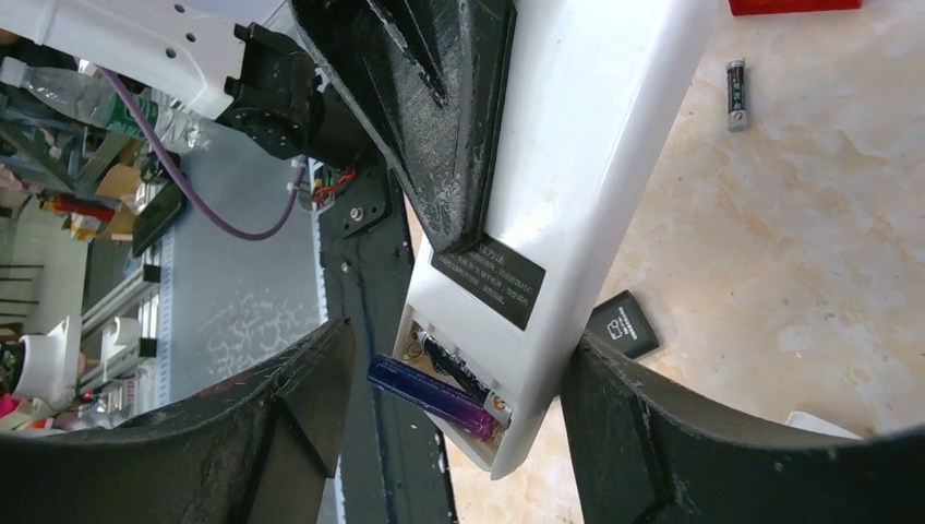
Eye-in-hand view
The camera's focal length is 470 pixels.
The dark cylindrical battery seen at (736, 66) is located 25.3 cm from the end effector's fingertips.
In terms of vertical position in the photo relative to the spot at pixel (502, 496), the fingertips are further up.
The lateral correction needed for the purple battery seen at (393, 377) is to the left.
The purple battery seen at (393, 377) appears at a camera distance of 14.3 cm.
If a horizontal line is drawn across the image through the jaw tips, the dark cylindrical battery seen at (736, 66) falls above it.
